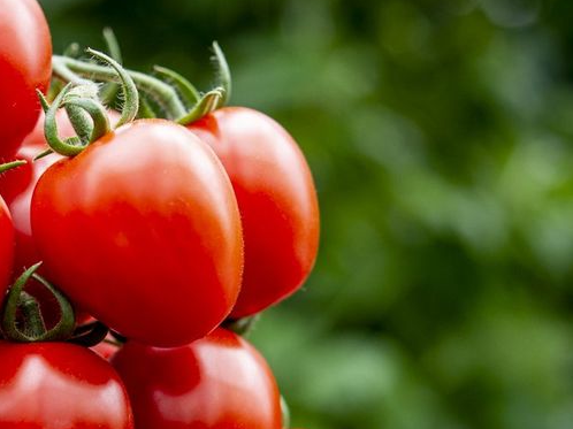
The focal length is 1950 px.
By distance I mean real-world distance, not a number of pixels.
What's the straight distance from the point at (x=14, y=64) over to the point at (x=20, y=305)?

46 millimeters.

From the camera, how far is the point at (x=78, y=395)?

350 millimeters.

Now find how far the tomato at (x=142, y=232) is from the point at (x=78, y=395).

31 millimeters.

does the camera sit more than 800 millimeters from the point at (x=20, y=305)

Nope.

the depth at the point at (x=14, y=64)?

371 millimeters.

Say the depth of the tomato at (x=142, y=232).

347 millimeters.

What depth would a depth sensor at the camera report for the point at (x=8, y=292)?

364 millimeters.

